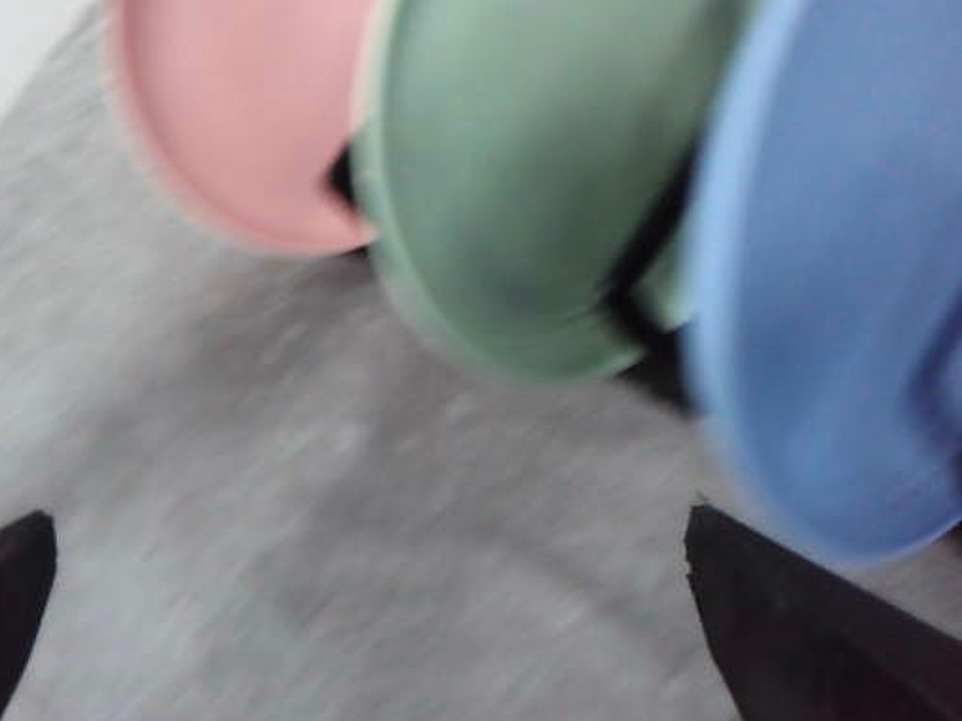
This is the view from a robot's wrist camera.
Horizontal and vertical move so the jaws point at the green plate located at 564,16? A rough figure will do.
You'd go 0.07 m right and 0.07 m up.
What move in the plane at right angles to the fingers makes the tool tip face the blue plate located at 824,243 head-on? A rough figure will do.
I'd say 0.12 m right and 0.01 m up.
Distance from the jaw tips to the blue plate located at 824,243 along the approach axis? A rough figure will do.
Around 0.12 m to go.
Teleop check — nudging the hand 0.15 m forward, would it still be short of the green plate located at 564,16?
Yes.
